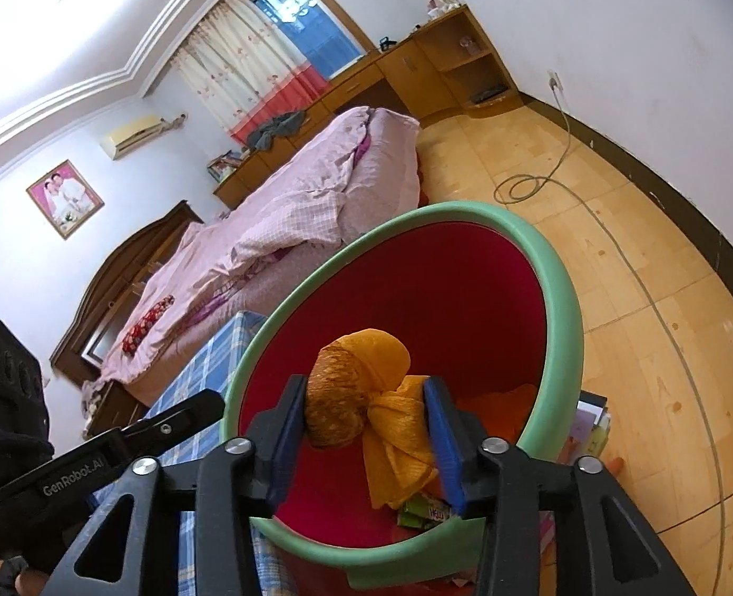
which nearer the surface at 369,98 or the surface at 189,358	the surface at 189,358
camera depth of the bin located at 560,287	123 mm
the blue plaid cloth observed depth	385 mm
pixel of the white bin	not in view
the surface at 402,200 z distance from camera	1182 mm
